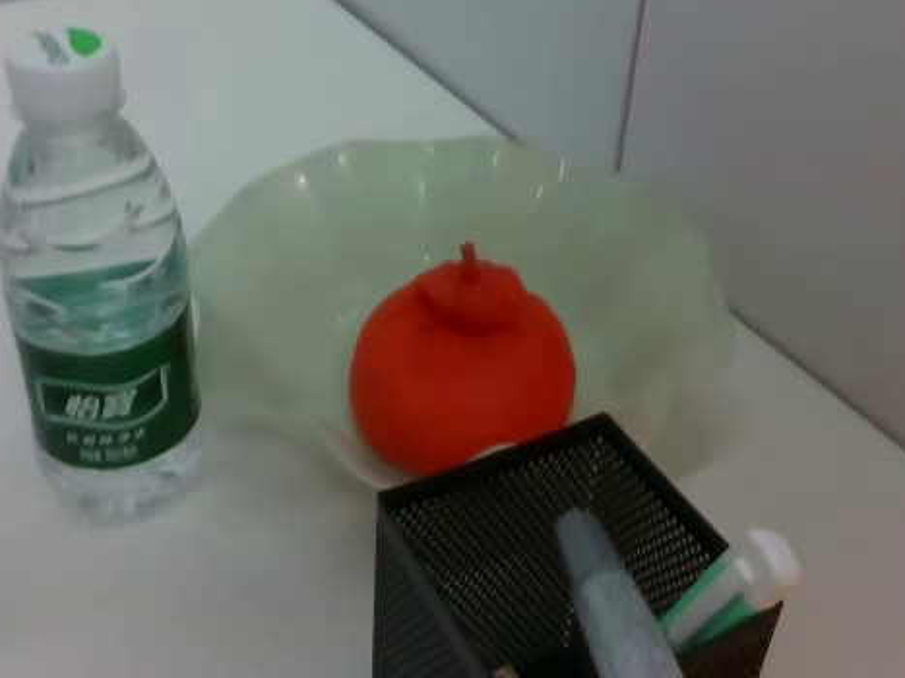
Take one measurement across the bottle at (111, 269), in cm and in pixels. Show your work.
Actual size ≈ 5.7 cm
Edges: (5, 288), (184, 257)
Size in pixels = √((184 - 5)² + (288 - 257)²) = 182 px
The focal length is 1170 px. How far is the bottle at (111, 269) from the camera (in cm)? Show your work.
Depth = focal length · actual size / size in pixels = 1170 · 5.7 / 182 = 36.6 cm
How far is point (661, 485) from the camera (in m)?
0.31
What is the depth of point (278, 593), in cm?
40.3
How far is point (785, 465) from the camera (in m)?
0.46
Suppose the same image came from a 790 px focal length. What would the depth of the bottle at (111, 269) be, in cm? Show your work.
Depth = focal length · actual size / size in pixels = 790 · 5.7 / 182 = 24.7 cm
